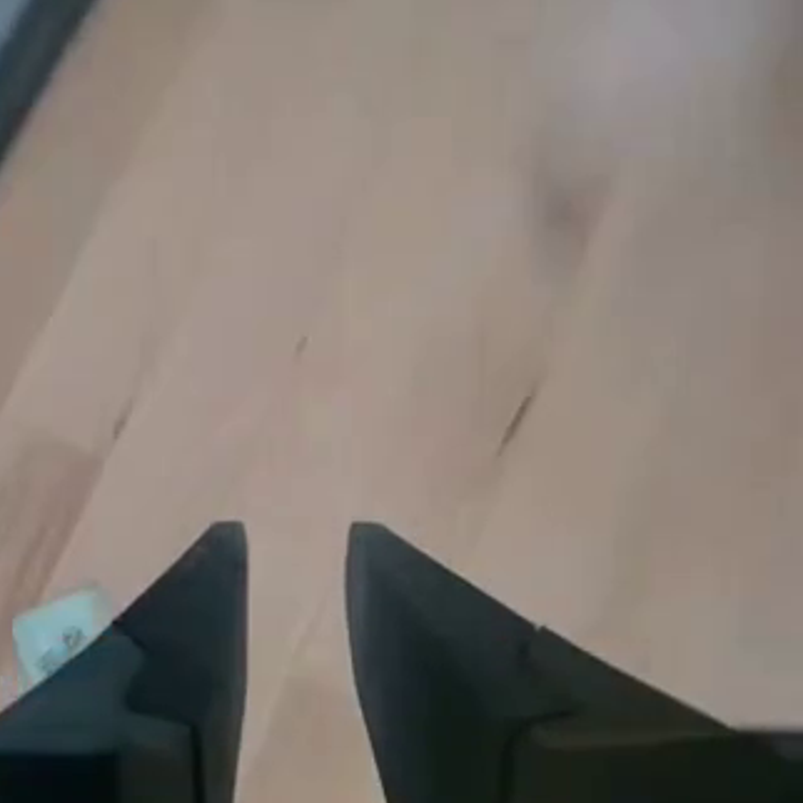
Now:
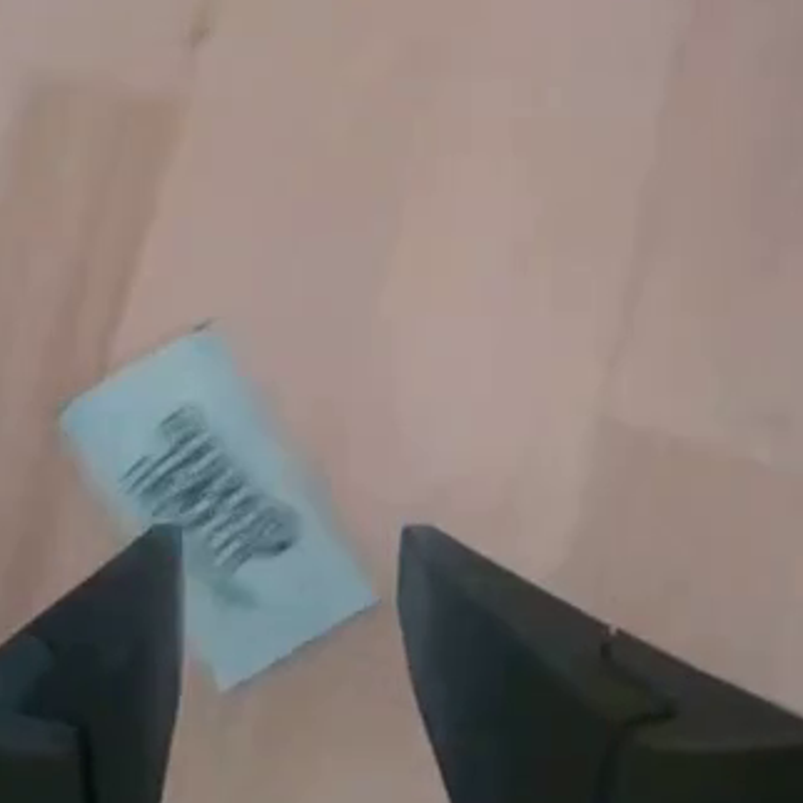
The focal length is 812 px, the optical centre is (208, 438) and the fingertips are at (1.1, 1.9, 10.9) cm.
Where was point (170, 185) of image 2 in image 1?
[90, 507]
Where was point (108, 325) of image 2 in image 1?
[45, 577]
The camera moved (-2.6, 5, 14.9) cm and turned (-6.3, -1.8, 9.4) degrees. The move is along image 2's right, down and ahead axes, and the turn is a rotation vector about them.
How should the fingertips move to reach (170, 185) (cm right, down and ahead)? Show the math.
In image 1: (90, 507)
Lens distortion: small
Corrected for the turn = (90, 507) rotated by (6.3, 1.8, -9.4) degrees = (122, 434)
Shift in y = 434 - 185 = 249 px
Pixels from centre = 434 - 438 = -4 px
Depth = (focal length * move down - pixels from centre * move ahead) / shift = (812 * 5 - (-4) * 14.9) / 249 = (4060 - (-59.6)) / 249 = 4119.6 / 249 = 16.5 cm
Right of the camera = (x - centre x) * depth / focal length = (170 - 208) * 16.5 / 812 = -0.8 cm
Down from the camera = (y - centre y) * depth / focal length = (185 - 438) * 16.5 / 812 = -5.1 cm
Offset = (right, down, depth) - fingertips = (-0.8, -5.1, 16.5) - (1.1, 1.9, 10.9) = (-1.9, -7.0, 5.6) cm
Would closing now pinch that exact spot? no
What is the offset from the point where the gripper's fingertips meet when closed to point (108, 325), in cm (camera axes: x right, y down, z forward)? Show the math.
In image 1: (45, 577)
Lens distortion: small
Corrected for the turn = (45, 577) rotated by (6.3, 1.8, -9.4) degrees = (91, 508)
Shift in y = 508 - 325 = 183 px
Pixels from centre = 508 - 438 = 70 px
Depth = (focal length * move down - pixels from centre * move ahead) / shift = (812 * 5 - 70 * 14.9) / 183 = (4060 - 1043) / 183 = 3017 / 183 = 16.5 cm
Right of the camera = (x - centre x) * depth / focal length = (108 - 208) * 16.5 / 812 = -2.0 cm
Down from the camera = (y - centre y) * depth / focal length = (325 - 438) * 16.5 / 812 = -2.3 cm
Offset = (right, down, depth) - fingertips = (-2.0, -2.3, 16.5) - (1.1, 1.9, 10.9) = (-3.1, -4.2, 5.6) cm
Would closing now pinch that exact spot? no
